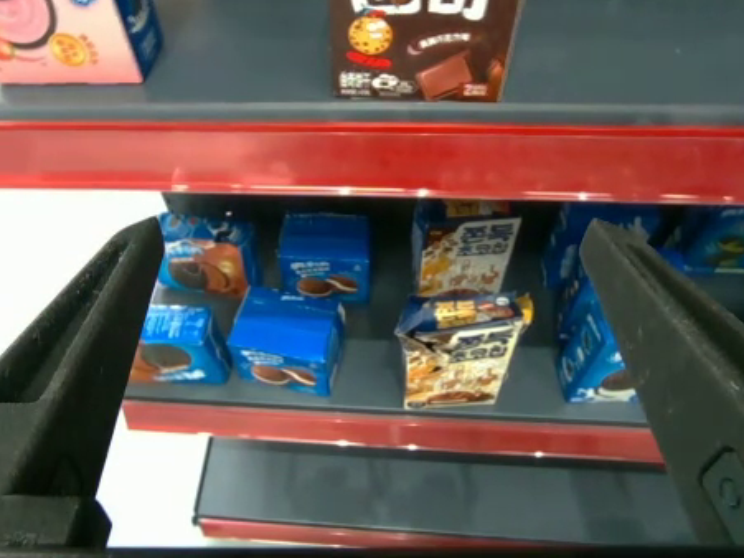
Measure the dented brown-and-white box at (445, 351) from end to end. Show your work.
Physical size ≈ 10.7 cm
Endpoints: (402, 353), (514, 348)
Size in pixels = √((514 - 402)² + (353 - 348)²) = 112 px
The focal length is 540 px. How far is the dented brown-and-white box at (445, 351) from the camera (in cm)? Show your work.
Depth = focal length × physical size / size in pixels = 540 × 10.7 / 112 = 51.6 cm
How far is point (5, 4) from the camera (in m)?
0.26
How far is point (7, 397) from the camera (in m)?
0.08
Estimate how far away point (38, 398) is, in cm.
8.1
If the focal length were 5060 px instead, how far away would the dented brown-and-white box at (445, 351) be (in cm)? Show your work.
Depth = focal length × physical size / size in pixels = 5060 × 10.7 / 112 = 483.4 cm
